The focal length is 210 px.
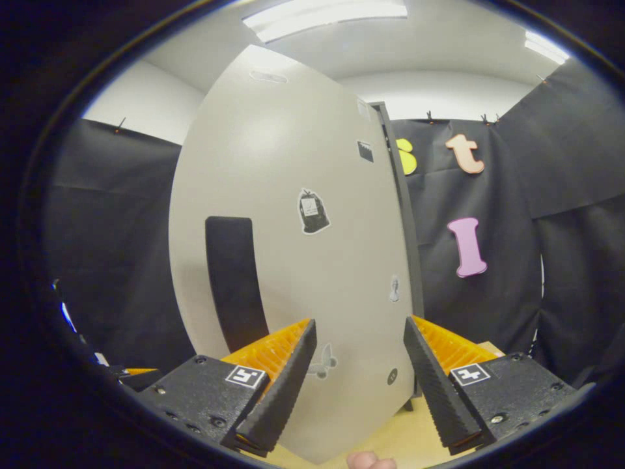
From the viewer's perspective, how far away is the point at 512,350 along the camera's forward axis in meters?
0.588

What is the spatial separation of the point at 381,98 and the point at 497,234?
1194mm

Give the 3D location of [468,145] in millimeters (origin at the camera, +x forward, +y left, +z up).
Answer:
(812, -817, 575)

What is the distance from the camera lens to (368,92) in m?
1.116

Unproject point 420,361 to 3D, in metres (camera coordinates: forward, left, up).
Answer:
(0.087, -0.058, -0.084)

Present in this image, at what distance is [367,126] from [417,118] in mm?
948

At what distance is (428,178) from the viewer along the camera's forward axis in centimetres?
88.9

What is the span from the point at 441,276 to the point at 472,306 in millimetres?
259

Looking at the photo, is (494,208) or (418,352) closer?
(418,352)

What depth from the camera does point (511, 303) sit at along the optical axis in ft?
2.107

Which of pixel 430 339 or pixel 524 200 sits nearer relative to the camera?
pixel 430 339

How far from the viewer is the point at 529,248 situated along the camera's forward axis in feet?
2.037

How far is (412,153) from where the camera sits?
92.8 cm

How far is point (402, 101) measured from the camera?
1008 mm

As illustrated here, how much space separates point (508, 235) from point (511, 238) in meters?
0.028

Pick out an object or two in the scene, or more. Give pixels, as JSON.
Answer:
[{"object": "cabinet door", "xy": [288, 260]}]

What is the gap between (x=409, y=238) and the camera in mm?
360
